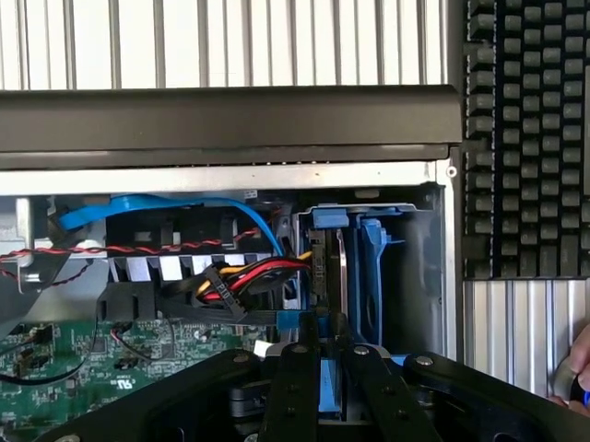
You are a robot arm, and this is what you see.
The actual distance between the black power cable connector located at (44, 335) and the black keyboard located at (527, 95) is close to 463 millimeters.
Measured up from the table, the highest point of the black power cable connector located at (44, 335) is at 29 millimeters.
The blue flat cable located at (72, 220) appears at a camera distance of 178 millimeters.
